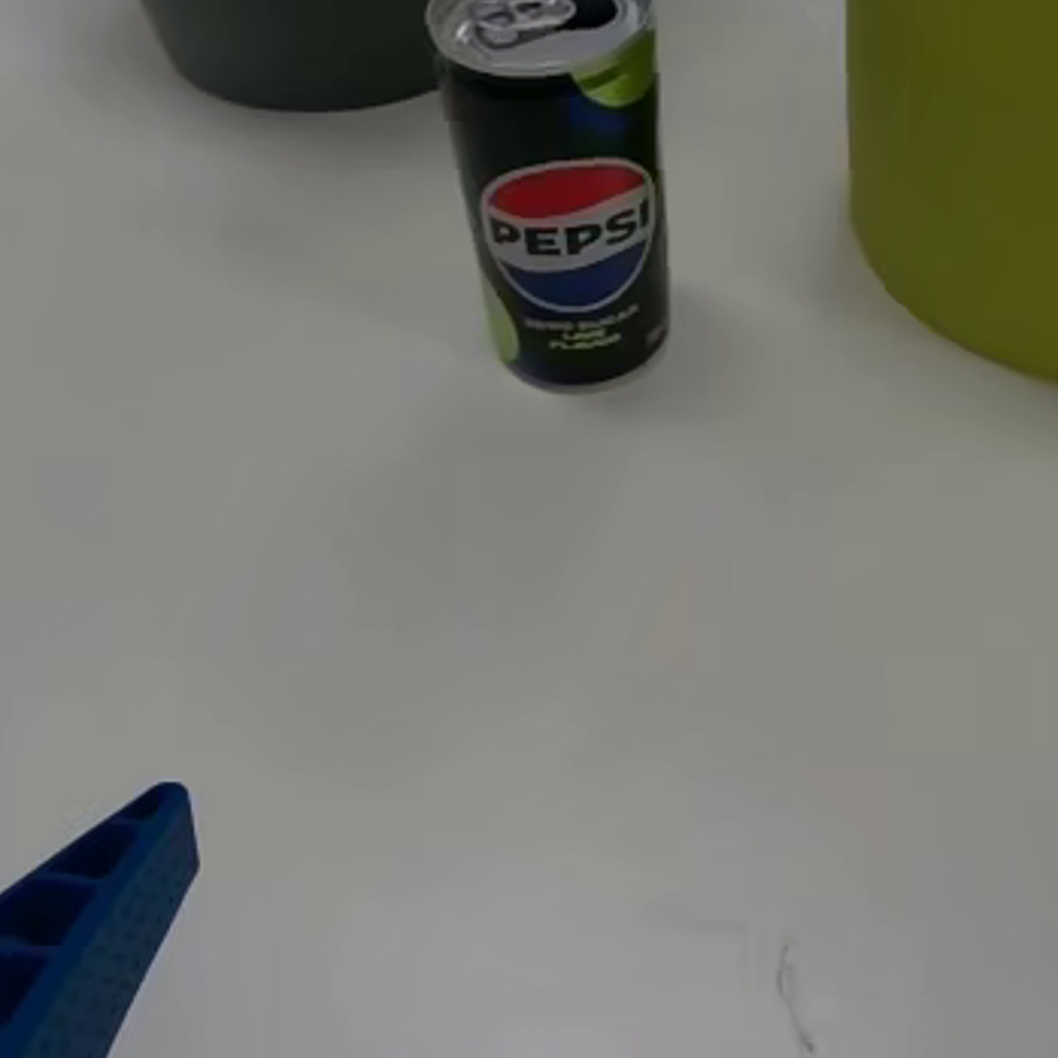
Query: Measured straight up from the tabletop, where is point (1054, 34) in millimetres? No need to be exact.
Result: 105
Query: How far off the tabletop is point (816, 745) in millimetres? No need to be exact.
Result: 0
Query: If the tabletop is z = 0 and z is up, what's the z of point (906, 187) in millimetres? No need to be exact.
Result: 44
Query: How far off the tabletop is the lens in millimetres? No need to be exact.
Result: 237
